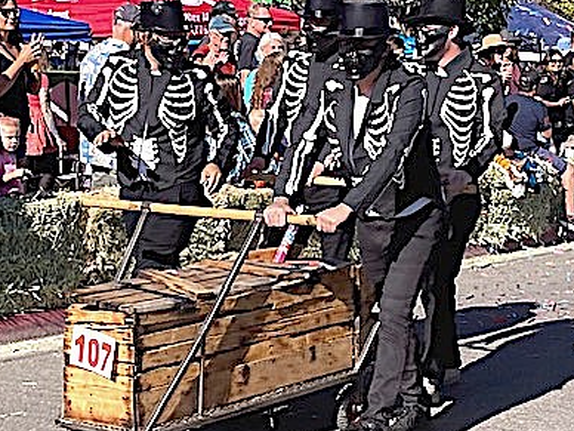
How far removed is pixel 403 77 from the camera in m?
7.26

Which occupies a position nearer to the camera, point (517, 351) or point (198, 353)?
point (198, 353)

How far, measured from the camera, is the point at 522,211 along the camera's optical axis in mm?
14976

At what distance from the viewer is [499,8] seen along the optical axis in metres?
28.8

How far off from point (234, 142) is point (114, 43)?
3.09 meters

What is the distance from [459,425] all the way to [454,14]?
7.28ft

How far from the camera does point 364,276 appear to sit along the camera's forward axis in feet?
25.2

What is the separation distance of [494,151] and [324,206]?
101 cm

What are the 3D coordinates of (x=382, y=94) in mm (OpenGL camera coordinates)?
(433, 551, -7240)

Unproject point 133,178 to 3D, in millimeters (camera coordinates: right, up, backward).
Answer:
(-802, 194, -8404)

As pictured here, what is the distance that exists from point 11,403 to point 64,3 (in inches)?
530

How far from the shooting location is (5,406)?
27.9ft

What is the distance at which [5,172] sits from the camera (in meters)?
11.8

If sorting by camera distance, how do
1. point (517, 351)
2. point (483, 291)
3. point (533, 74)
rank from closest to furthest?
point (517, 351)
point (483, 291)
point (533, 74)

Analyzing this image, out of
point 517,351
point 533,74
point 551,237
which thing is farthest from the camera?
point 533,74

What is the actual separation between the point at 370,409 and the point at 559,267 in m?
6.88

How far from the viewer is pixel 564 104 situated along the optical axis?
61.7ft

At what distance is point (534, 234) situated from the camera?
15234mm

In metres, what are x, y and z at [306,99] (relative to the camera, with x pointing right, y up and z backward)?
(0.10, 0.59, -8.21)

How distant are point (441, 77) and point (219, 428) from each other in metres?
2.26

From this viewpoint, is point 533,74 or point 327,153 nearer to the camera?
point 327,153

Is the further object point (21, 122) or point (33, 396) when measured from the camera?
point (21, 122)

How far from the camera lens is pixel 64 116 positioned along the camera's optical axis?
17014 mm
